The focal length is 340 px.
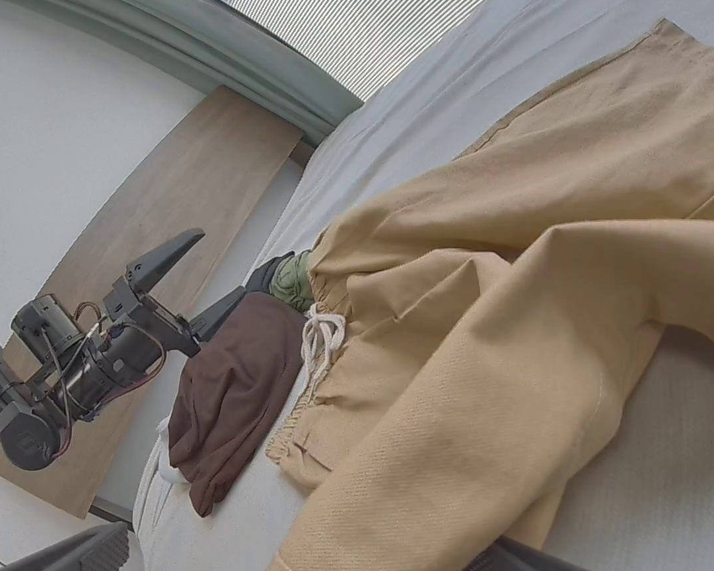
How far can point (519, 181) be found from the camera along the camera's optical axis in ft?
0.696

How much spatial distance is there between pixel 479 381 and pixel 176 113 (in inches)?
56.37

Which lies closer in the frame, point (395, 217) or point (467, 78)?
point (395, 217)

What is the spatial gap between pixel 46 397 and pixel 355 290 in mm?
304

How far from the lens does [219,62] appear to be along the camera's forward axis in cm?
110.8

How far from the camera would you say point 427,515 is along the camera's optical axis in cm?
6.8

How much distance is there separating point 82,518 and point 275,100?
1470 millimetres

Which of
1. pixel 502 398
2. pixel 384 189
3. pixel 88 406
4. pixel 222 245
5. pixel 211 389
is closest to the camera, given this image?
pixel 502 398

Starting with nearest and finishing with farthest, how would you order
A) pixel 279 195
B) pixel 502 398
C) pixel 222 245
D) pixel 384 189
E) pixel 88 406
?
pixel 502 398 → pixel 88 406 → pixel 384 189 → pixel 222 245 → pixel 279 195

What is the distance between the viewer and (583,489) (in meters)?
0.113

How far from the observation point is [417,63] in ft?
3.028

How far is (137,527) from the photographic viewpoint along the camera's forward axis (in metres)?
0.525

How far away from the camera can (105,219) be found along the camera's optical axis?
83.0 centimetres

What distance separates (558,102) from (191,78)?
1.388m

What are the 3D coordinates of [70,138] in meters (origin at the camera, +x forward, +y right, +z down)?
(0.864, -0.898, -0.542)

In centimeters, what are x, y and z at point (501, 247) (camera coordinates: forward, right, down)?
(21.0, 8.9, -2.5)

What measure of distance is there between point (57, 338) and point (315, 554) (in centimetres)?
31.7

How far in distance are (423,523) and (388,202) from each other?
0.248 m

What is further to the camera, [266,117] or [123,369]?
[266,117]

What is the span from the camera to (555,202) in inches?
6.73

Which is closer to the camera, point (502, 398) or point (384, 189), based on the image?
point (502, 398)

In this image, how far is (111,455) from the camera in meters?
0.632

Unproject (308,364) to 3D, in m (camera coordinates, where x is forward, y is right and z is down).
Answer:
(0.332, -0.047, 0.078)
